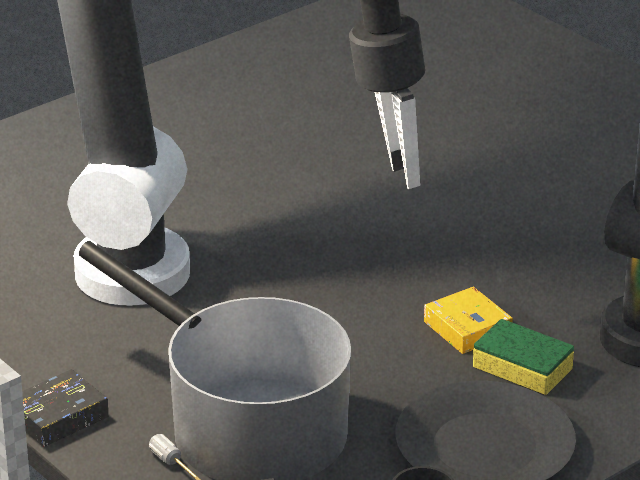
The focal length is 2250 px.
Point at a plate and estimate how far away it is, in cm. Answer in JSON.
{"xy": [486, 432], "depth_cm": 252.2}
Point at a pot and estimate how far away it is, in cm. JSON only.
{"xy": [250, 369], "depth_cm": 259.7}
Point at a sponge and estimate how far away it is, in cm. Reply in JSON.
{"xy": [523, 356], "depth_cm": 259.3}
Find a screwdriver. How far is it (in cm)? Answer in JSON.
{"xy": [167, 452], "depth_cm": 246.7}
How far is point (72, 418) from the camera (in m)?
2.514
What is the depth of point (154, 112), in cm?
313.3
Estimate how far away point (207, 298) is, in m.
2.750
